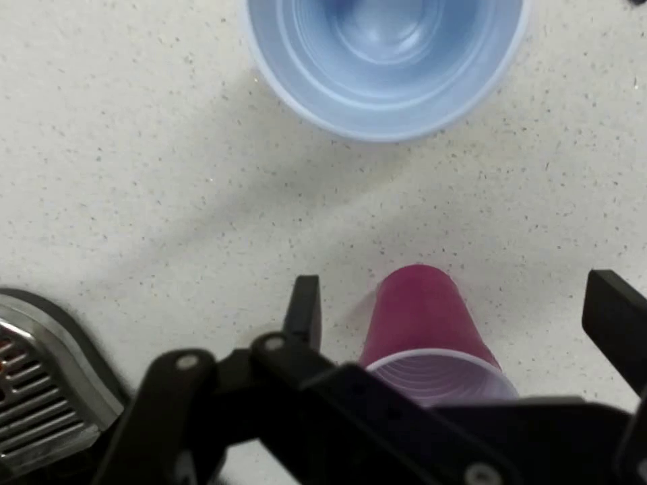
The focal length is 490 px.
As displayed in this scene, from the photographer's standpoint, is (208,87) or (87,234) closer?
(208,87)

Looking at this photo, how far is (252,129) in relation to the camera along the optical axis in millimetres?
307

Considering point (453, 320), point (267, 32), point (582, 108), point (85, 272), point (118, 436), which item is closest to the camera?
point (118, 436)

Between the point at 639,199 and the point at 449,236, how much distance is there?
119 millimetres

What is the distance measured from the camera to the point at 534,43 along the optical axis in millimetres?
269

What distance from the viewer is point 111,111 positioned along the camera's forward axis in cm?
31.3

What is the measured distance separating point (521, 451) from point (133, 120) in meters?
0.30

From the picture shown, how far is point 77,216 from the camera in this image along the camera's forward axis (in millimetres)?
346

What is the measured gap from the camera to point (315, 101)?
17.6 centimetres

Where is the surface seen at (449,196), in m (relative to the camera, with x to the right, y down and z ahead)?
(0.080, -0.029, 0.310)

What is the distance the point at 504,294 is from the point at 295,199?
0.515 ft

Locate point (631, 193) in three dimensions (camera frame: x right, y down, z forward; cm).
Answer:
(19.2, -3.1, 29.6)

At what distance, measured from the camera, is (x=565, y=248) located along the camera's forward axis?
316 mm

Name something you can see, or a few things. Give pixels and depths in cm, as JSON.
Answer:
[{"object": "blue cup", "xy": [383, 121], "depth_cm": 18.4}]

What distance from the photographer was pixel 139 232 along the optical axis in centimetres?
34.5

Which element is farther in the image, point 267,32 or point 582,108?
point 582,108

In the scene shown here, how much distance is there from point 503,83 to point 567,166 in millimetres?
66

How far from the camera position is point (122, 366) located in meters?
0.39
